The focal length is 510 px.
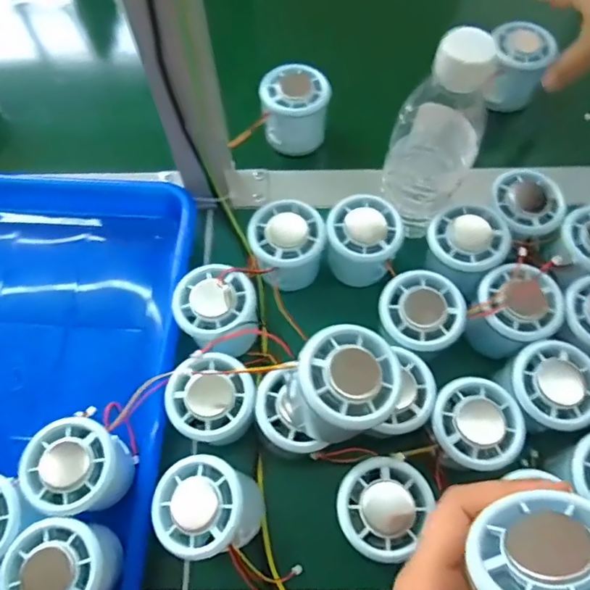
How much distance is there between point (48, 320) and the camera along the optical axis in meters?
0.42

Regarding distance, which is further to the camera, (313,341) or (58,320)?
(58,320)

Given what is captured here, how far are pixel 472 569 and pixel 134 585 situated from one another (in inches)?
8.81

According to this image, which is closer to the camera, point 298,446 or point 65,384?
point 298,446

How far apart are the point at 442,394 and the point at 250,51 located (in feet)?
1.98

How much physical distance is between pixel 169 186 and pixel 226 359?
0.17 m

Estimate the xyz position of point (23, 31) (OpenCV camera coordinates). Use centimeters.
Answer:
(-53.0, -51.4, 100.5)

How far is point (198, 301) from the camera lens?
43.0cm

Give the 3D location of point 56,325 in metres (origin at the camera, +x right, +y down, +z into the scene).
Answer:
(-0.195, 0.025, 0.421)

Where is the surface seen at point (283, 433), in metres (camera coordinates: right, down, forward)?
(-0.007, 0.087, 0.324)

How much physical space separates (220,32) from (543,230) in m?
0.55

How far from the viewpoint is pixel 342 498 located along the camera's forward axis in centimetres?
31.1

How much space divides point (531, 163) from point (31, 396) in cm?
59.6

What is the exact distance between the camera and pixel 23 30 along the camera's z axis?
100.3 centimetres

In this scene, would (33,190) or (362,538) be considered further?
(33,190)

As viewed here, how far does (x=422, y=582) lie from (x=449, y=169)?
31.3cm

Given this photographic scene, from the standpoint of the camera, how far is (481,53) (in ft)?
0.95

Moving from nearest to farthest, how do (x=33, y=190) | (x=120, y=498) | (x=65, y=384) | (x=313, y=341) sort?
1. (x=313, y=341)
2. (x=120, y=498)
3. (x=65, y=384)
4. (x=33, y=190)

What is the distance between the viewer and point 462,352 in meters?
0.41

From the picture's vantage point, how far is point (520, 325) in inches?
13.90

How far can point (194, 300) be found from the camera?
1.409 ft

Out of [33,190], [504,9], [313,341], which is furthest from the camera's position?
[504,9]

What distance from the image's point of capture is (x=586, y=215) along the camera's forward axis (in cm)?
38.9
